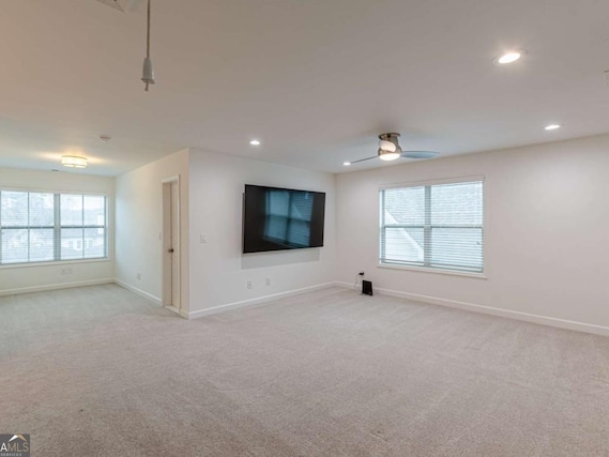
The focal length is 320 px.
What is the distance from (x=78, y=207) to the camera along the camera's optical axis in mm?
7042

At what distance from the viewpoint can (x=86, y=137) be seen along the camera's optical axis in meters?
4.07

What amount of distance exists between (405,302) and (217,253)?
10.8 ft

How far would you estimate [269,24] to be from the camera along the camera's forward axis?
1795 mm

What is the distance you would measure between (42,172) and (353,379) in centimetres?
736

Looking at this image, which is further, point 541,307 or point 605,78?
point 541,307

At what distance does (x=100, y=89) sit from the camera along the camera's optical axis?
8.66 ft

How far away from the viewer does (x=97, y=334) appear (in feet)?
13.2

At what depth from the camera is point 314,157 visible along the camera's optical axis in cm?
531

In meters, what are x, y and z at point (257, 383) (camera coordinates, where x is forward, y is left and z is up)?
(2.79, 0.42, -1.37)

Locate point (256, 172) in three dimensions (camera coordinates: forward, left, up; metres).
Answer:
(5.44, 0.83, 0.95)

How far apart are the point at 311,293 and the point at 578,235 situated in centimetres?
420

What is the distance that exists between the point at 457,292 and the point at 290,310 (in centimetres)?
274

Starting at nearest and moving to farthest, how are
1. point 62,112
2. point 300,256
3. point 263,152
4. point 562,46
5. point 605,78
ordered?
1. point 562,46
2. point 605,78
3. point 62,112
4. point 263,152
5. point 300,256

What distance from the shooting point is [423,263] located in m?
5.66

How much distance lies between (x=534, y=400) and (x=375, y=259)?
3.86 m

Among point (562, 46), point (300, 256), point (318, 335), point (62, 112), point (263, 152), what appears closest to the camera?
point (562, 46)

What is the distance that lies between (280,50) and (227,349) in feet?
9.81

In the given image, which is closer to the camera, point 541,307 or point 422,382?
point 422,382

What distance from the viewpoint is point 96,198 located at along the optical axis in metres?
7.28

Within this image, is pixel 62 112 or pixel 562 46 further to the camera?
pixel 62 112

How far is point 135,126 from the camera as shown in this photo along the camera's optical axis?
363 cm

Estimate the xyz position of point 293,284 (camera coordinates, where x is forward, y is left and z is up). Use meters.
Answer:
(6.10, 0.21, -1.07)
